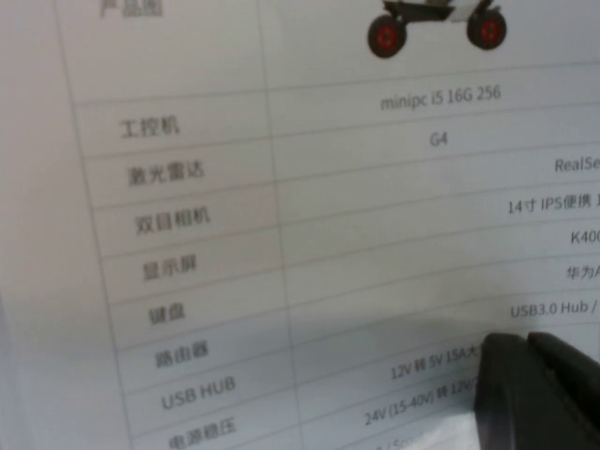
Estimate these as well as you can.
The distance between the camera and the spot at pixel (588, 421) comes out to 8 cm.
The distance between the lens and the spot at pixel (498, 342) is 11 cm.
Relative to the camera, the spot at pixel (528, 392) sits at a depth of 9 cm.
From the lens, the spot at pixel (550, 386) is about 9 cm away.
